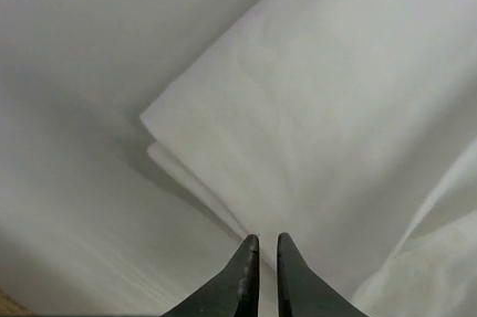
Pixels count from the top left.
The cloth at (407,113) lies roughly 8.1 cm from the fingertips.
